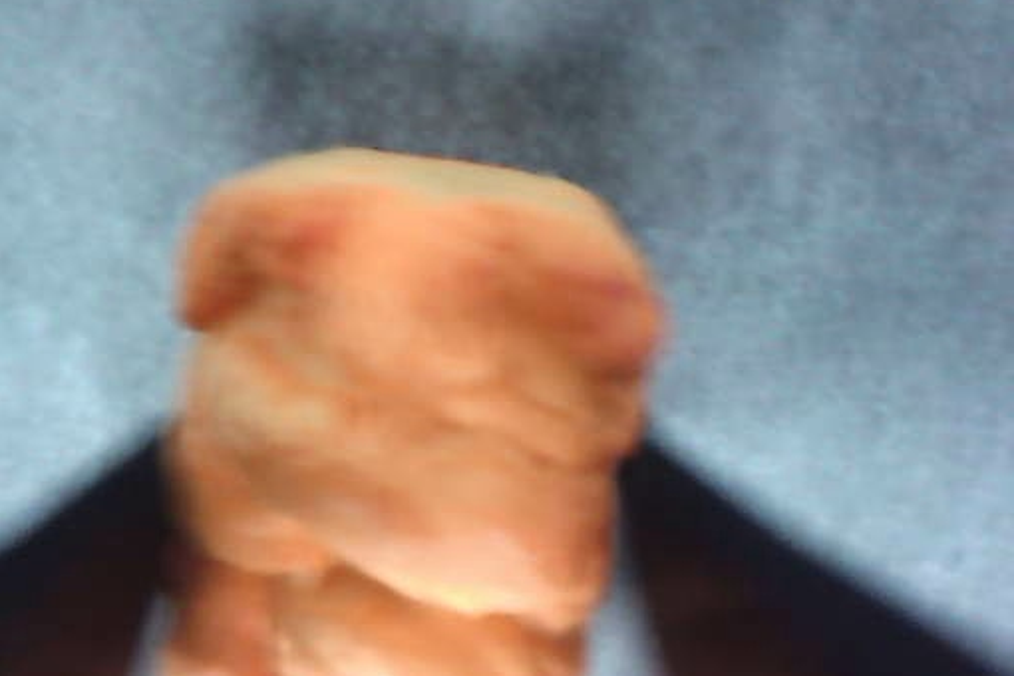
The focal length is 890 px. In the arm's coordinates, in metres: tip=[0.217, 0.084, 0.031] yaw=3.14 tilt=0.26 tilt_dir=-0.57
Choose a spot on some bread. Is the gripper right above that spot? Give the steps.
Bread: at (406, 426)
Where the gripper would land: (401, 439)
Gap right in the picture ≈ 0.008 m
Gap up in the picture ≈ 0.020 m
Picture right, in the arm's axes = (cos(yaw), sin(yaw)) = (cos(3.14), sin(3.14)) = (-1.000, 0.002)
Picture up, in the arm's axes = (-sin(yaw), cos(yaw)) = (-0.002, -1.000)
Move = gap right × picture right + gap up × picture up = 0.008 × (-1.000, 0.002) + 0.020 × (-0.002, -1.000) = (-0.008, -0.020) m
Target = tip + move = (0.217, 0.084) + (-0.008, -0.020) = (0.209, 0.064) m
Distance to move = √((-0.008)² + (-0.020)²) = 0.022 m
Lined up (within 0.02 m)? 0.022 ≥ 0.02, so no
